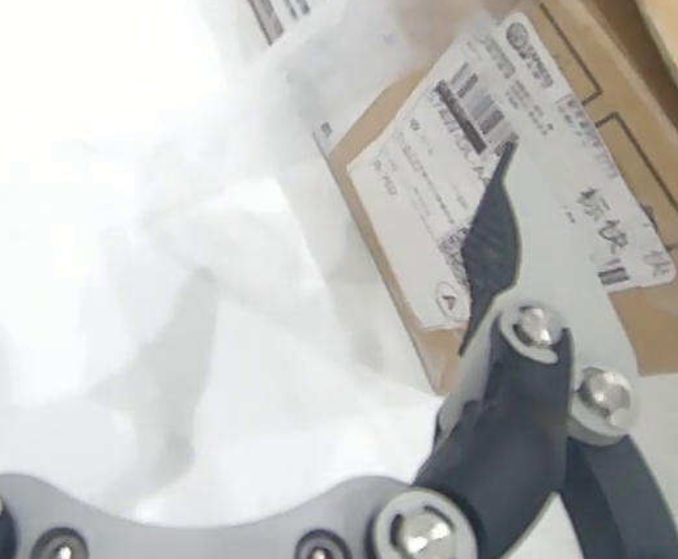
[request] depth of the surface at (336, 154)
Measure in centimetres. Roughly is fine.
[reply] 29 centimetres from the camera.
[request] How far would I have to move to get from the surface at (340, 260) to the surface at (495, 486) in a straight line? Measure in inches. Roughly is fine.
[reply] They're about 9 inches apart.
